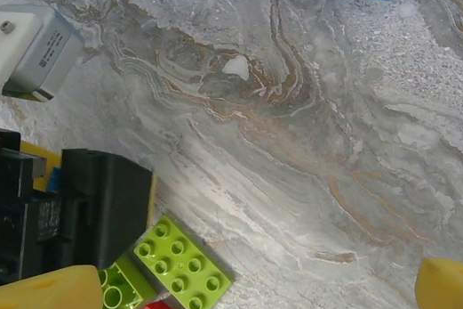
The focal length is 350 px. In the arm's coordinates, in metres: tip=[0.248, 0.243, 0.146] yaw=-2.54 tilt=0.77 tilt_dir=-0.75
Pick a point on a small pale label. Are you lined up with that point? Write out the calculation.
Small pale label: pixel (55, 49)
Spot straight below the gripper: (302, 266)
Gap right in the picture ~ -0.102 m
Gap up in the picture ~ 0.101 m
Picture right, in the arm's axes = (cos(yaw), sin(yaw)) = (cos(-2.54), sin(-2.54)) = (-0.824, -0.566)
Picture up, in the arm's axes = (-sin(yaw), cos(yaw)) = (0.566, -0.824)
Move = gap right * picture right + gap up * picture up = -0.102 * (-0.824, -0.566) + 0.101 * (0.566, -0.824) = (0.141, -0.025) m
Goal = tip + move = (0.248, 0.243) + (0.141, -0.025) = (0.389, 0.218) m
Distance to move = sqrt(0.141**2 + (-0.025)**2) = 0.143 m
Lined up (within 0.02 m)? 0.143 >= 0.02, so no
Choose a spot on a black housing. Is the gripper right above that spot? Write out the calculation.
Black housing: pixel (102, 209)
Spot straight below the gripper: (302, 266)
Gap right in the picture ~ -0.088 m
Gap up in the picture ~ 0.029 m
Picture right, in the arm's axes = (cos(yaw), sin(yaw)) = (cos(-2.54), sin(-2.54)) = (-0.824, -0.566)
Picture up, in the arm's axes = (-sin(yaw), cos(yaw)) = (0.566, -0.824)
Move = gap right * picture right + gap up * picture up = -0.088 * (-0.824, -0.566) + 0.029 * (0.566, -0.824) = (0.089, 0.026) m
Goal = tip + move = (0.248, 0.243) + (0.089, 0.026) = (0.337, 0.269) m
Distance to move = sqrt(0.089**2 + 0.026**2) = 0.093 m
Lined up (within 0.02 m)? 0.093 >= 0.02, so no
